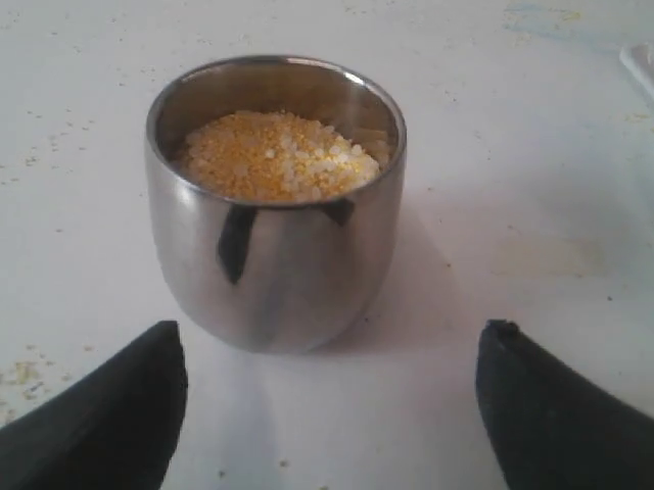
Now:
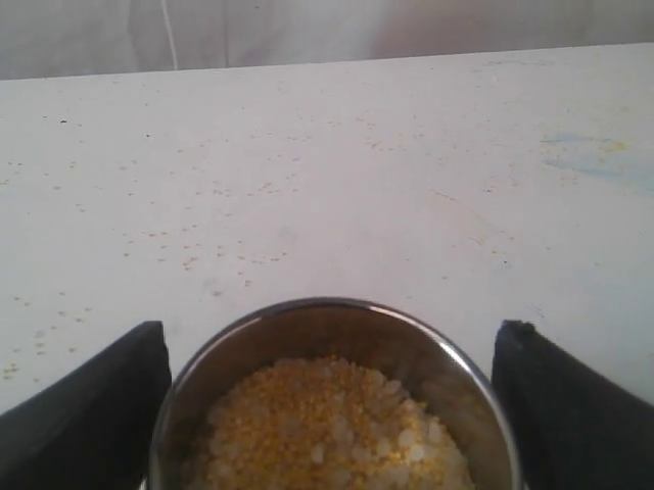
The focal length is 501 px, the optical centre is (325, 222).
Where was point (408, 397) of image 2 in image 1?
[339, 135]
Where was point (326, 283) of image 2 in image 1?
hidden
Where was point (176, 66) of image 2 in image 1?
out of view
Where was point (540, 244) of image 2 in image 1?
[485, 88]
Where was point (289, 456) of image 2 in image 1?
[248, 155]
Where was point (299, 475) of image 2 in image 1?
[255, 163]
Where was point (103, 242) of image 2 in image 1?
[99, 77]
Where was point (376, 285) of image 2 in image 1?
hidden
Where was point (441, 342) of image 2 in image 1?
[362, 83]
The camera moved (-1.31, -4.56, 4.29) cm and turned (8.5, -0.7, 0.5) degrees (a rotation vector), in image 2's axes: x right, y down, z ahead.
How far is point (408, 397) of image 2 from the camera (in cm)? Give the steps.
Match in image 1: (339, 135)
Lens distortion: small
Corrected for the turn = (339, 135) rotated by (-8.5, 0.7, -0.5) degrees = (344, 210)
Disparity in y = 210 - 397 = -187 px
Pixels from centre = 210 - 222 = -12 px
Depth = (focal length × move down - pixels from centre × move ahead) / disparity = (501 × (-4.56) - (-12) × 4.29) / (-187) = (-2284.56 - (-51.48)) / (-187) = -2233.08 / (-187) = 11.9 cm
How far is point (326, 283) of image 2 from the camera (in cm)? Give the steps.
Match in image 1: hidden, so can't triangulate
Depth by eye ≈ 22.7 cm
